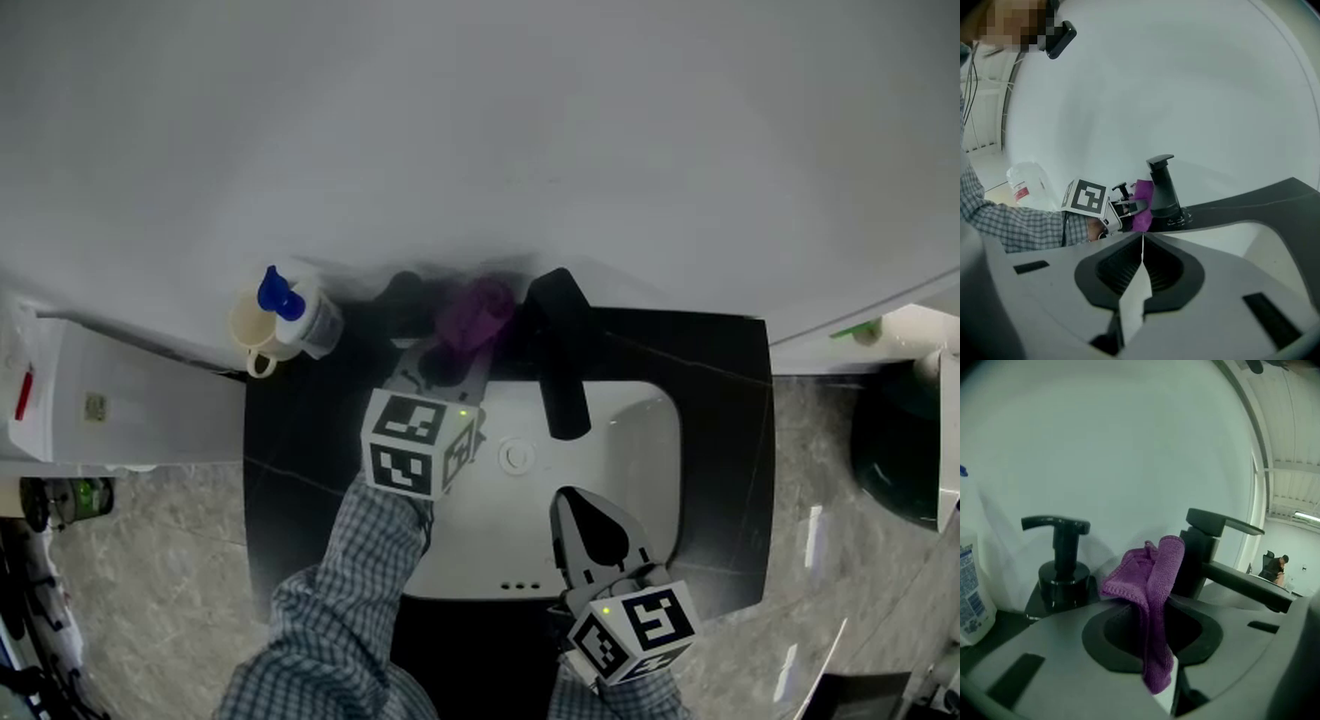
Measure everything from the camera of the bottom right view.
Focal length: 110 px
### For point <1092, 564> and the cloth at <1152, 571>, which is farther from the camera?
point <1092, 564>

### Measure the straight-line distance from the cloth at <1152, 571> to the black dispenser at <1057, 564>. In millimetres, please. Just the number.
80

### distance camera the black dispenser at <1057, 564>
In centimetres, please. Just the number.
7.1

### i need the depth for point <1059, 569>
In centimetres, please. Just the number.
7.2

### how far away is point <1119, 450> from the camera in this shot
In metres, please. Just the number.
0.106

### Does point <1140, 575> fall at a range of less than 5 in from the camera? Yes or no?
Yes.

